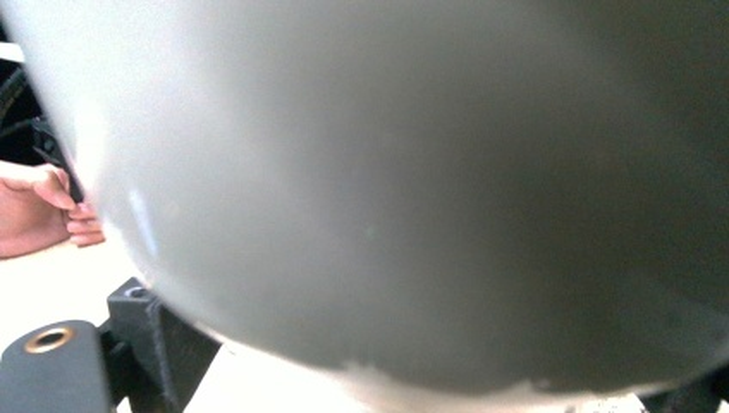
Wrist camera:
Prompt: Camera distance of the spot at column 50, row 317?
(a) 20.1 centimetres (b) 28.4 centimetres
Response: b

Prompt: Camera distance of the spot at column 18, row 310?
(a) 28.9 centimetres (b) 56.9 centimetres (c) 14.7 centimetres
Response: a

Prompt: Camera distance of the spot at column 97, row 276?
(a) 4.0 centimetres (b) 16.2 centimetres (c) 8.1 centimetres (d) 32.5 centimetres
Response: d

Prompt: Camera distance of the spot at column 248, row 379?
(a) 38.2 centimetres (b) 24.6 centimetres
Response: b

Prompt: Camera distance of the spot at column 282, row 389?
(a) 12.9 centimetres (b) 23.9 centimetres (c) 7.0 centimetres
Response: b

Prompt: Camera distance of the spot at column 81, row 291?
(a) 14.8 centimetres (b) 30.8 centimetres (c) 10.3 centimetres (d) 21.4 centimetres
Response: b

